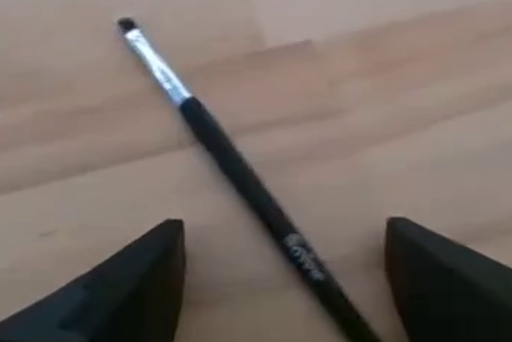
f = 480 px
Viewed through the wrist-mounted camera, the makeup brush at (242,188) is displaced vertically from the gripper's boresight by 10 millimeters up.
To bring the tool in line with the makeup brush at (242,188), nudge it left.
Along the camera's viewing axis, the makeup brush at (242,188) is 115 millimeters out.
